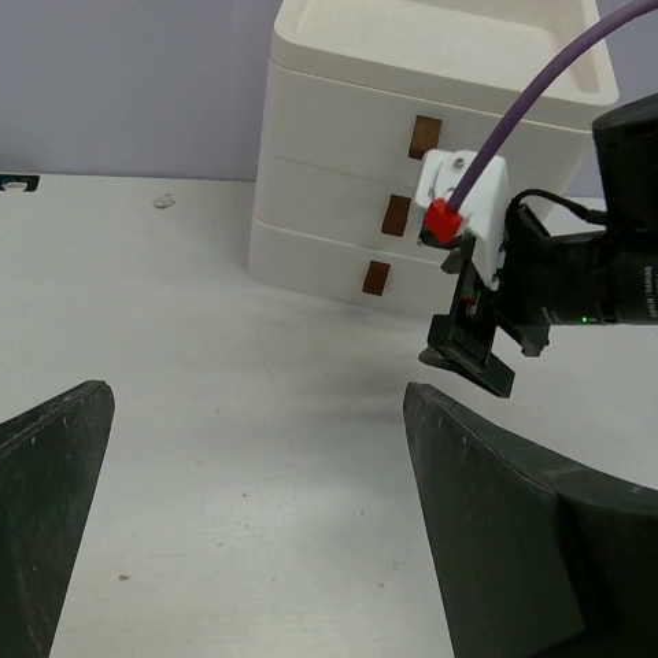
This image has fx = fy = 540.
Q1. The red plug at 442,220 on the left side of the tool?
A1. no

Q2. How far ahead of the fingertips, along the gripper's axis, is the red plug at 442,220? No need to be exact. Tell me briefly.
A2. About 15 cm.

